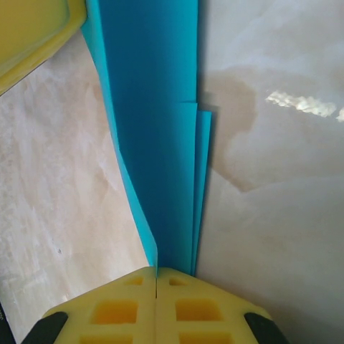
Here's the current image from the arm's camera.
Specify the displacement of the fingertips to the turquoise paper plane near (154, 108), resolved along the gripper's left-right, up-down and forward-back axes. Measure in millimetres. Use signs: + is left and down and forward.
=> [1, -55, 12]
